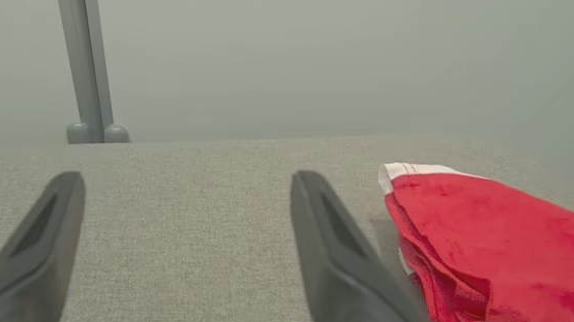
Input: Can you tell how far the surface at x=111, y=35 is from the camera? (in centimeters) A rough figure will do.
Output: approx. 71 cm
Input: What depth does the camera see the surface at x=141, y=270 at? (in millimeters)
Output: approx. 325 mm
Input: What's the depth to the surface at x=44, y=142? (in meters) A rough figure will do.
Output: approx. 0.81 m
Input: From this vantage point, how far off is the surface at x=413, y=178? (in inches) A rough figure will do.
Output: approx. 14 in
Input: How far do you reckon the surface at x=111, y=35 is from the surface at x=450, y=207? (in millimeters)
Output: approx. 558 mm
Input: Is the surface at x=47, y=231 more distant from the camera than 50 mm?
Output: yes
